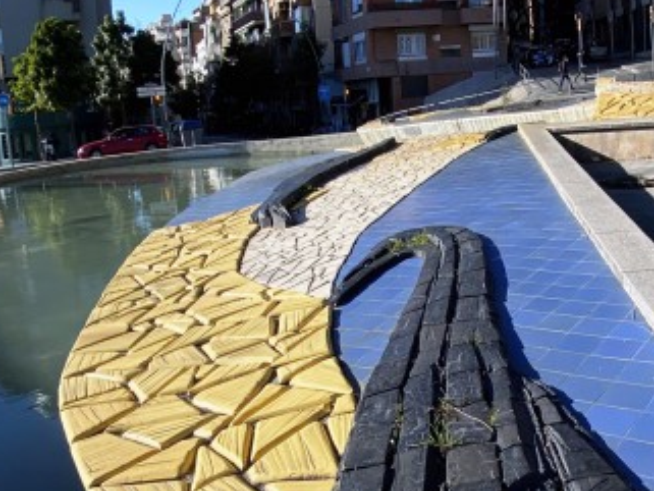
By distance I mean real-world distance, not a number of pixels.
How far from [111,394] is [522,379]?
2.62 meters

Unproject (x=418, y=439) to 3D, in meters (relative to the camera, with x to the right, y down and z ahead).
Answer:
(0.39, 0.83, 3.95)

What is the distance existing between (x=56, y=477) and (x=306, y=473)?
2.52 m

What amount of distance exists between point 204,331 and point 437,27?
1648 inches

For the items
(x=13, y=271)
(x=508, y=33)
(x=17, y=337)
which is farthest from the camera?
(x=508, y=33)

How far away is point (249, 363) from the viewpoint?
589cm

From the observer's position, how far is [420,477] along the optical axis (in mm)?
3593

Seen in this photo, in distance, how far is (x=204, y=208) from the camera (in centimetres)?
1453

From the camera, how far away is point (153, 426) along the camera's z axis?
508 centimetres

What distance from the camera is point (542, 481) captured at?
3468 mm

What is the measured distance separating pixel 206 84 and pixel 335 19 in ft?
54.5

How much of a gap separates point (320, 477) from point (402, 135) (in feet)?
56.9

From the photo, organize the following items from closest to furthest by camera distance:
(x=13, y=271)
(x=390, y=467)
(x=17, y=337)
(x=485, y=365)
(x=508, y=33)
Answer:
(x=390, y=467)
(x=485, y=365)
(x=17, y=337)
(x=13, y=271)
(x=508, y=33)

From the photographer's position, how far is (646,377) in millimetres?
4401

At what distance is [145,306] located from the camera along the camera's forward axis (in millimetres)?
8208

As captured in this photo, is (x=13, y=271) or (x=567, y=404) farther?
(x=13, y=271)

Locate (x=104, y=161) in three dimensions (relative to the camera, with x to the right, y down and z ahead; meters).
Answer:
(-6.61, -2.39, 30.19)

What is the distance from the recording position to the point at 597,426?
397cm

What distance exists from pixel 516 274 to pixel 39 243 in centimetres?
1044

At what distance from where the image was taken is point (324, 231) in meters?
10.5

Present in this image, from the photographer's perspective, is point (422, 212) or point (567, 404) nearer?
point (567, 404)

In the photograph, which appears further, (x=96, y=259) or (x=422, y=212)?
(x=96, y=259)

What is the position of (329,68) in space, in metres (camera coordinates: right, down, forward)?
(0.27, -9.28, 52.80)
